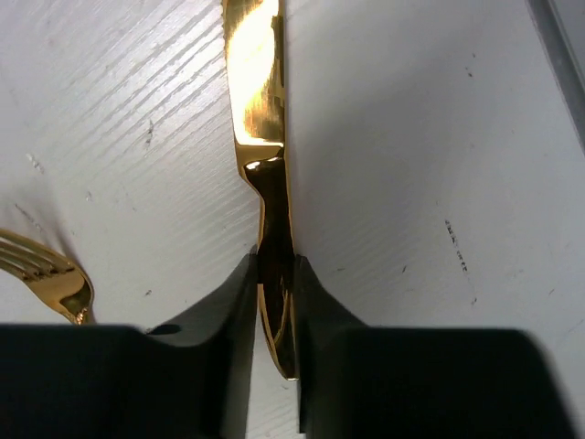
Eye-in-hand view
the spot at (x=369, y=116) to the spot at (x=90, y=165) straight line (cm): 10.3
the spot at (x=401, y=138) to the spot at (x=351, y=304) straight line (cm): 7.3
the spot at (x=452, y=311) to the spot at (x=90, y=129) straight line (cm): 16.4
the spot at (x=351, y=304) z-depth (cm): 15.7
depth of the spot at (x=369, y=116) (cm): 12.3
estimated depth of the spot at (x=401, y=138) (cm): 12.7
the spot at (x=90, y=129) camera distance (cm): 12.6
